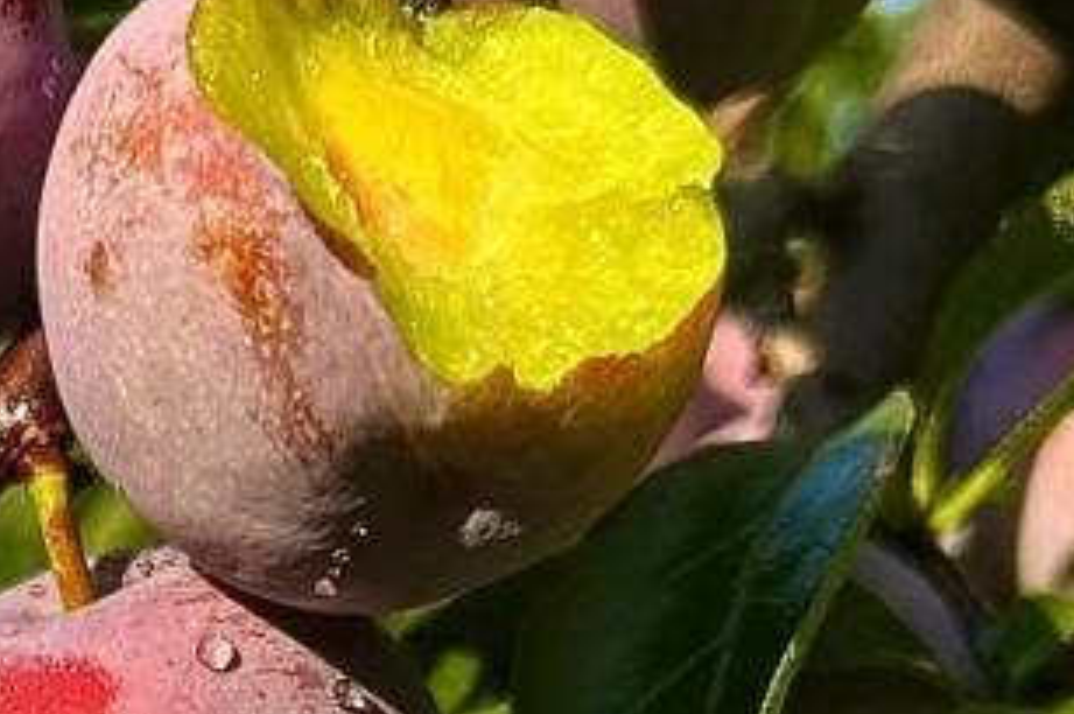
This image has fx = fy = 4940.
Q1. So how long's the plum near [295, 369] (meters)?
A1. around 0.051 meters

